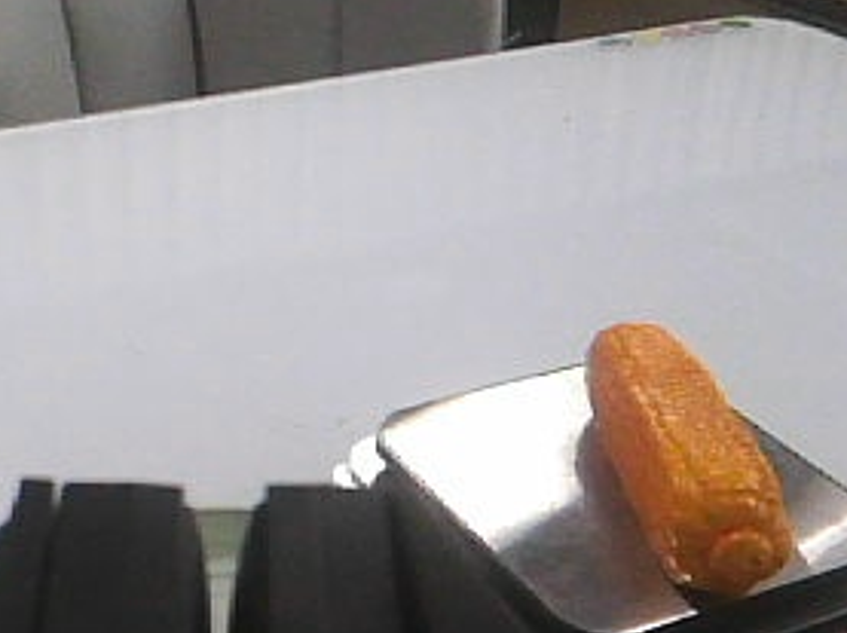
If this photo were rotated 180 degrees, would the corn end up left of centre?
Yes.

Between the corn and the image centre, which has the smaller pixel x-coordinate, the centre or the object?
The centre.

